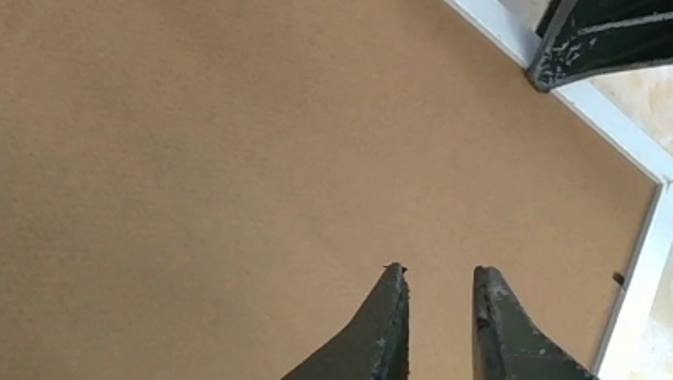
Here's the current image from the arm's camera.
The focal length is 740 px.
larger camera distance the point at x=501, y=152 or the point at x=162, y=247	point at x=501, y=152
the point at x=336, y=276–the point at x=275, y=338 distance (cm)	3.3
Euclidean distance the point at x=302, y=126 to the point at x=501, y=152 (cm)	9.5
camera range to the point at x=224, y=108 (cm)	28.3
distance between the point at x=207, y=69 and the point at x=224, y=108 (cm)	1.6
